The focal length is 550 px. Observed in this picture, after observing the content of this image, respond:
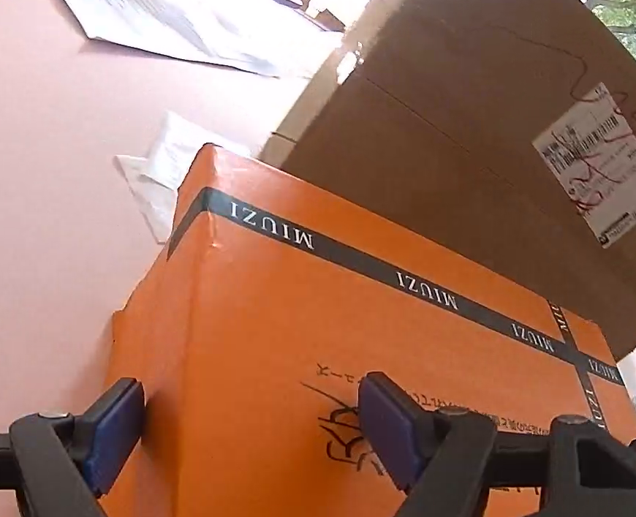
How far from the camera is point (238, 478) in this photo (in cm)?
11.3

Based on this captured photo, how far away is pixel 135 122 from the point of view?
0.42 m

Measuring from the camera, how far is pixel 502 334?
0.22 m

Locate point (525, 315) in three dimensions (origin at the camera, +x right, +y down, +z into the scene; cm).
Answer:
(9.7, 2.6, 24.2)

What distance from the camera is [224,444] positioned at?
11.7 centimetres

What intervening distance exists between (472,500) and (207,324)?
0.08 meters

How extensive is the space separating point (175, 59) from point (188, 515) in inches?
21.31

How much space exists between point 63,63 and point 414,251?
0.37 meters

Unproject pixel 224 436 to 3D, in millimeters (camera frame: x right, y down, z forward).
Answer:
(-21, 41, 119)

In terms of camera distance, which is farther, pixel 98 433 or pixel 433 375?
pixel 433 375

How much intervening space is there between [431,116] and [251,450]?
30.7cm

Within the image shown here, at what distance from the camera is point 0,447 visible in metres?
0.08

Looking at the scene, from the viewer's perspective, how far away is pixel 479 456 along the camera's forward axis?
0.281 ft

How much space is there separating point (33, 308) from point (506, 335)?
221 millimetres

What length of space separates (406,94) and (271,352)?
0.890 feet

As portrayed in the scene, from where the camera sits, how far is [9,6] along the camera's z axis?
1.424 ft

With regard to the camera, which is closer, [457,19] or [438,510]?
[438,510]

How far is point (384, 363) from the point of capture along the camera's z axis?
0.544ft

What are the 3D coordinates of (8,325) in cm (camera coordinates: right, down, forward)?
(-14.5, 3.2, 22.8)

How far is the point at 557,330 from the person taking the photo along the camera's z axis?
252mm

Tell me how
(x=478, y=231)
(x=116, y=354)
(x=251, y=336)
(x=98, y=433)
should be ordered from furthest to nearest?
(x=478, y=231), (x=116, y=354), (x=251, y=336), (x=98, y=433)

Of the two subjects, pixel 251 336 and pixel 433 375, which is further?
pixel 433 375

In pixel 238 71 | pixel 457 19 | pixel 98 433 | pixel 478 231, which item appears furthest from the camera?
pixel 238 71
